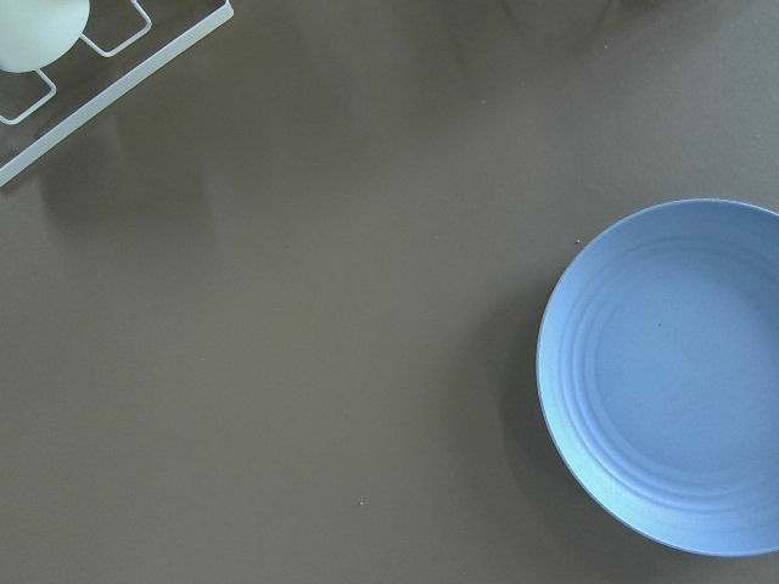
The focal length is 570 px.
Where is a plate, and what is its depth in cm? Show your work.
Position in the image: (659, 364)
Edge pixels: (657, 206), (657, 540)
Apparent size = 540 − 206 = 334 px
Physical size ≈ 21.1 cm
Distance from the camera = focal length × physical size / apparent size = 570 × 21.1 / 334 = 36.0 cm
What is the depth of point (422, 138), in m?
0.42
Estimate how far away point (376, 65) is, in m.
0.43
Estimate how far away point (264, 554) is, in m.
0.38
